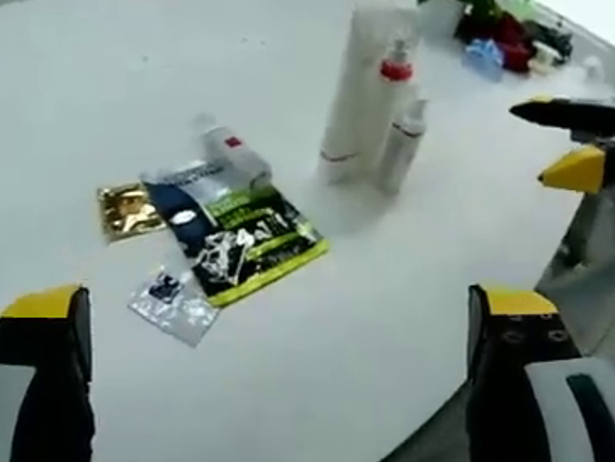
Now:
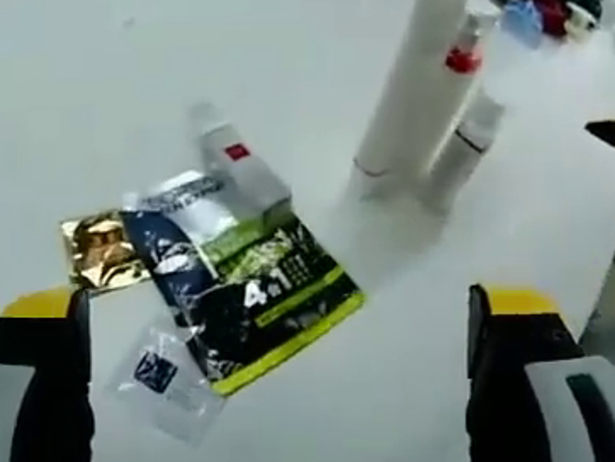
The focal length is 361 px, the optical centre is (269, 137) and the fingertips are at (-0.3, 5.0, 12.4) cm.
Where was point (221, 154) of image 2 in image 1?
[221, 144]
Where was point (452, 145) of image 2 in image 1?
[393, 136]
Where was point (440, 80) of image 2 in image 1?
[378, 87]
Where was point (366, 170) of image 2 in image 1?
[327, 157]
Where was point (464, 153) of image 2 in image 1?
[403, 141]
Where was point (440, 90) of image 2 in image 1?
[379, 95]
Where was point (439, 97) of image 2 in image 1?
[379, 100]
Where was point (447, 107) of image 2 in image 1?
[386, 108]
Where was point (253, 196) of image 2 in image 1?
[245, 172]
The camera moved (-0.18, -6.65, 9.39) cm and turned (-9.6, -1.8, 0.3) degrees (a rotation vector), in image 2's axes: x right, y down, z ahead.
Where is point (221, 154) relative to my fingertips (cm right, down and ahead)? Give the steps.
Same point in image 1: (221, 144)
Lens distortion: small
Without the rotation = (221, 144) rotated by (9.6, 1.8, -0.3) degrees = (232, 83)
Shift in y = 83 - 154 = -71 px
Pixels from centre = 83 - 137 = -54 px
Depth = (focal length * move down - pixels from centre * move ahead) / shift = (361 * (-6.65) - (-54) * 9.39) / (-71) = (-2400.65 - (-507.06)) / (-71) = -1893.59 / (-71) = 26.7 cm
Right of the camera = (x - centre x) * depth / focal length = (221 - 269) * 26.7 / 361 = -3.6 cm
Down from the camera = (y - centre y) * depth / focal length = (154 - 137) * 26.7 / 361 = 1.3 cm
Offset = (right, down, depth) - fingertips = (-3.6, 1.3, 26.7) - (-0.3, 5.0, 12.4) = (-3.3, -3.7, 14.3) cm
If I closed now, would that point be between the fingertips? no
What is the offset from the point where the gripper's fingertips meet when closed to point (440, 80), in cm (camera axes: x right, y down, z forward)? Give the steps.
Same point in image 1: (378, 87)
Lens distortion: large, but it has little effect on this depth
Without the rotation = (378, 87) rotated by (9.6, 1.8, -0.3) degrees = (395, 22)
Shift in y = 22 - 80 = -58 px
Pixels from centre = 22 - 137 = -115 px
Depth = (focal length * move down - pixels from centre * move ahead) / shift = (361 * (-6.65) - (-115) * 9.39) / (-58) = (-2400.65 - (-1079.85)) / (-58) = -1320.8 / (-58) = 22.8 cm
Right of the camera ≈ 11.9 cm
Down from the camera ≈ -4.0 cm
Offset = (right, down, depth) - fingertips = (11.9, -4.0, 22.8) - (-0.3, 5.0, 12.4) = (12.2, -9.0, 10.4) cm
If I closed now, would that point be between the fingertips? no
